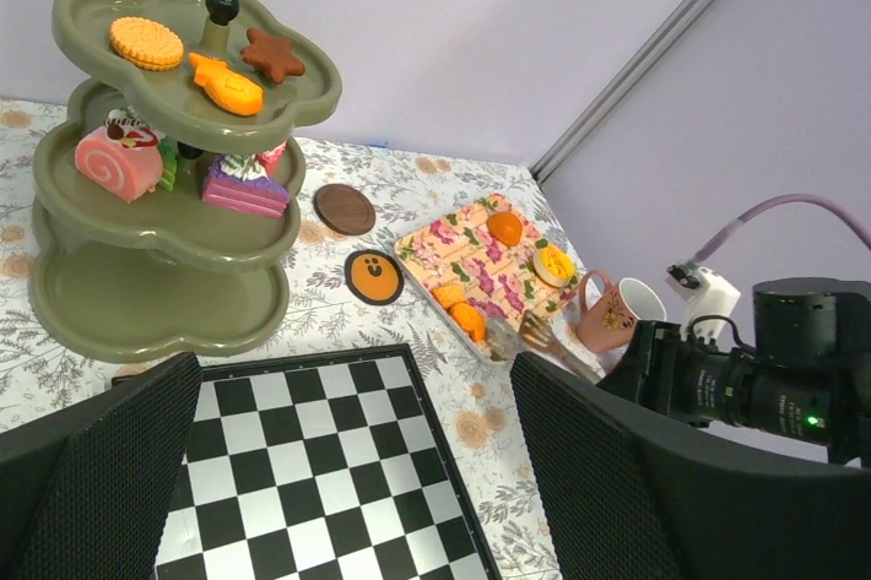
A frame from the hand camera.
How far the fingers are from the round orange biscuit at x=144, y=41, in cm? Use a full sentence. The round orange biscuit at x=144, y=41 sits 31.6 centimeters from the gripper's fingertips.
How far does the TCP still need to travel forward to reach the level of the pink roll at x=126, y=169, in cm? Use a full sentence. The forward distance from the fingertips along the gripper's pointing direction to the pink roll at x=126, y=169 is 24.7 centimeters.
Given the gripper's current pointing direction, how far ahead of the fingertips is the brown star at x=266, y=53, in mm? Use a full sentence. Depth-wise, along the approach, the brown star at x=266, y=53 lies in front of the fingers by 314 millimeters.
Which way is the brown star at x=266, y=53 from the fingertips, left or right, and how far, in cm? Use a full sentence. The left/right displacement of the brown star at x=266, y=53 relative to the tool tip is 7.4 centimeters to the left.
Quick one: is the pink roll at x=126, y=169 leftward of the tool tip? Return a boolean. True
